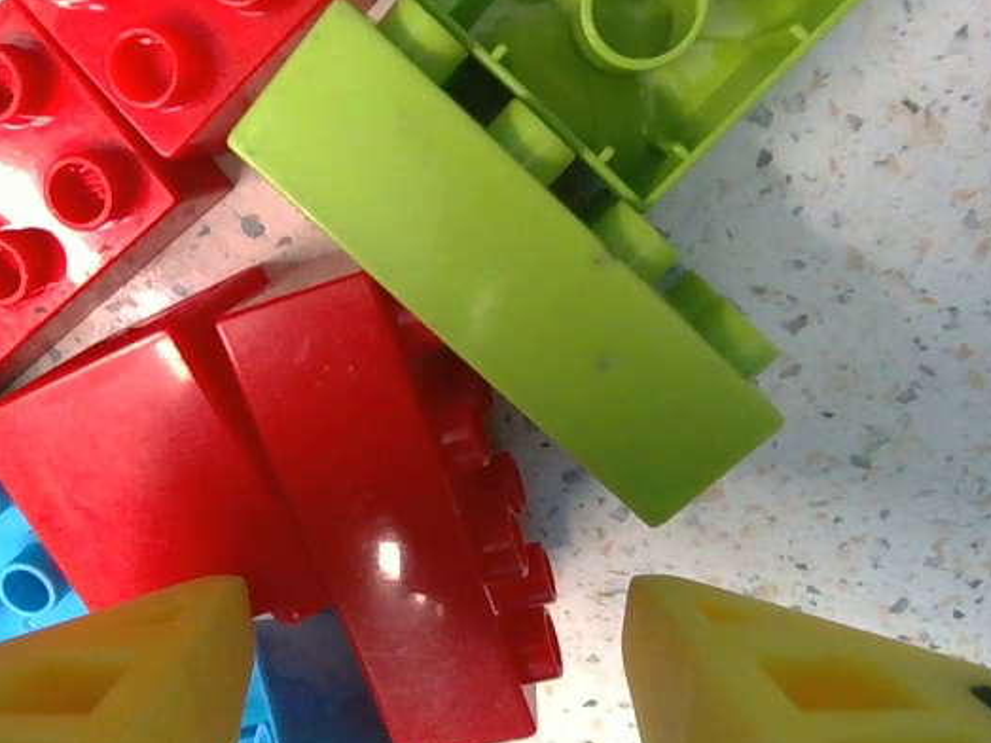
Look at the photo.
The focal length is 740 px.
<question>Should the operator aim the camera further right or left to frame the red lego seen at 2,205 in the middle?</question>
<answer>left</answer>
<question>To pan the camera from the lime green brick seen at 563,317 toward the red lego seen at 2,205, which way should it not turn, left or right?</question>
<answer>right</answer>
<question>A graduated filter darkens the photo progressively toward its bottom edge. Which of the red lego seen at 2,205 or the lime green brick seen at 563,317 gets darkened more?</question>
<answer>the lime green brick</answer>
<question>If someone viewed this photo upside down, would the lime green brick seen at 563,317 look lower than the red lego seen at 2,205 to them?</question>
<answer>no</answer>
